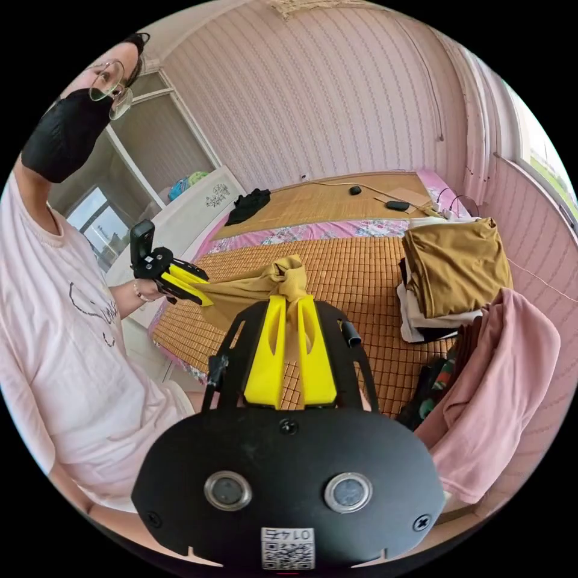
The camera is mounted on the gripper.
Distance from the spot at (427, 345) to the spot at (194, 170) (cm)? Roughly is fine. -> 283
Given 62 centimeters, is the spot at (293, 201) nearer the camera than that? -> no
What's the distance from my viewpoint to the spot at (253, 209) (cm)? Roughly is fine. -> 162
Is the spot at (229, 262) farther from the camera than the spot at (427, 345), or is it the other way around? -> spot at (229, 262)
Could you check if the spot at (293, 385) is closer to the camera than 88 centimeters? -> yes
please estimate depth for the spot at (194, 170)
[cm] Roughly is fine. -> 170
